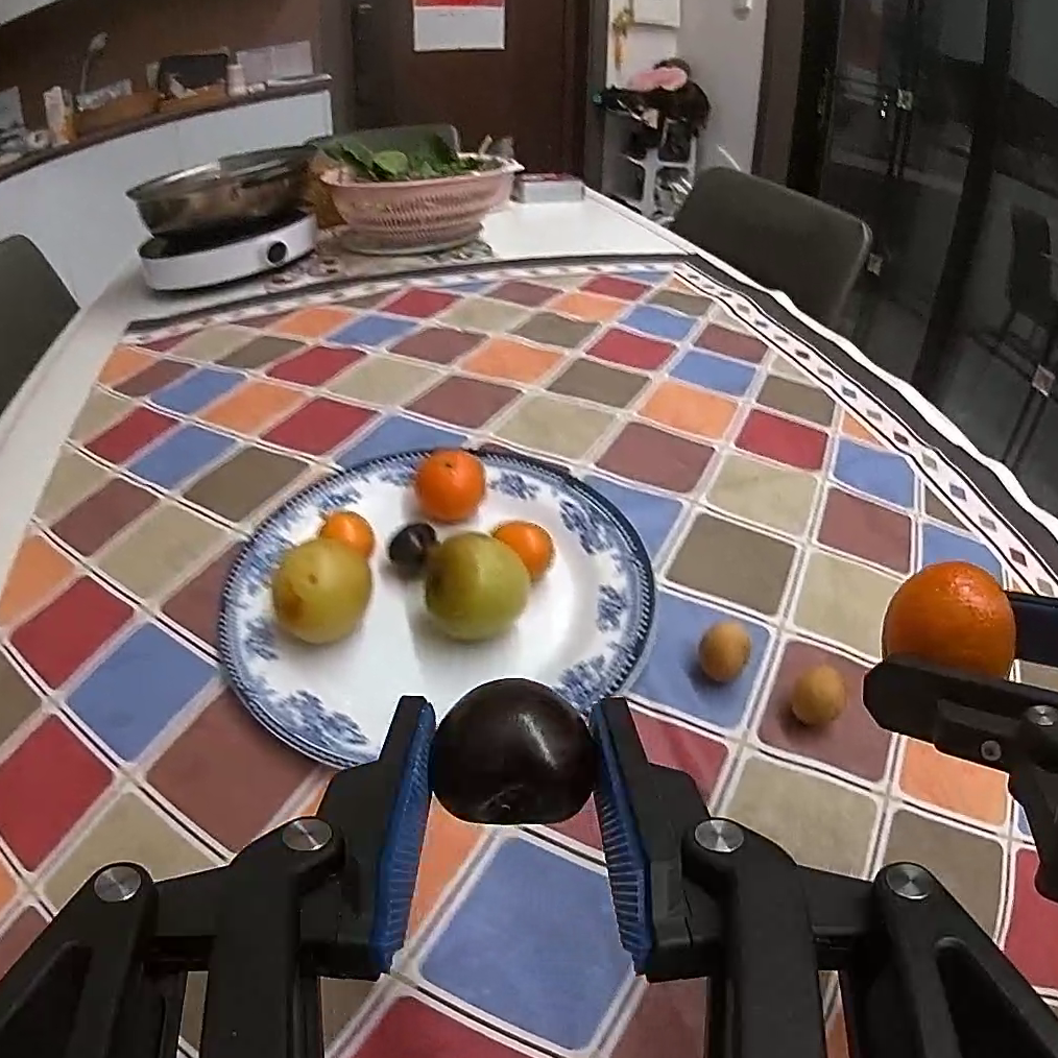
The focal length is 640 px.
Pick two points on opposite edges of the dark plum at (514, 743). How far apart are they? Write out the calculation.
Physical size ≈ 2.6 cm
Edges: (514, 678), (514, 824)
Size in the image = 824 - 678 = 146 px
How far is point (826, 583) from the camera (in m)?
0.34
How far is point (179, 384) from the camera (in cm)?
51.1
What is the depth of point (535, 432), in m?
0.44
